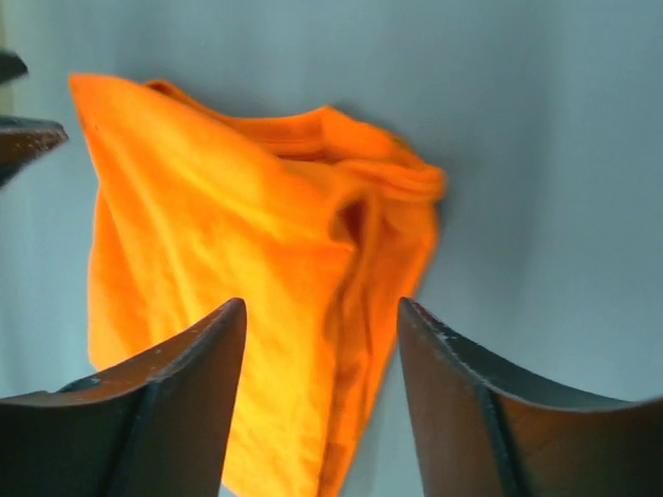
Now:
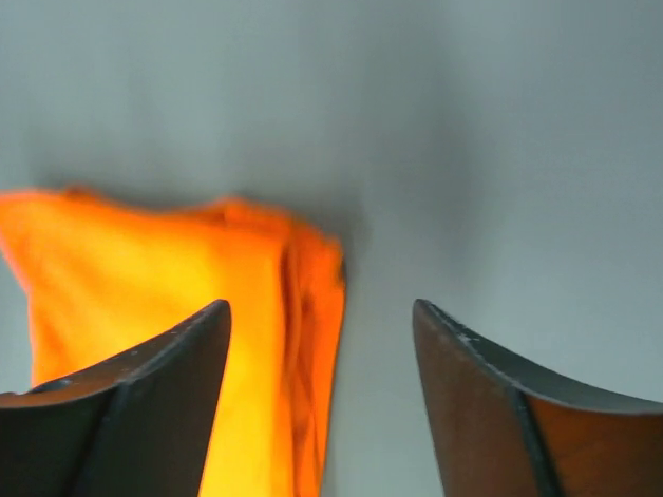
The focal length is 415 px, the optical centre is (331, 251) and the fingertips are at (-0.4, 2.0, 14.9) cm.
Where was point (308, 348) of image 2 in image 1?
[381, 285]
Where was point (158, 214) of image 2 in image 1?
[240, 120]
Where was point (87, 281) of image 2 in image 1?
[156, 178]
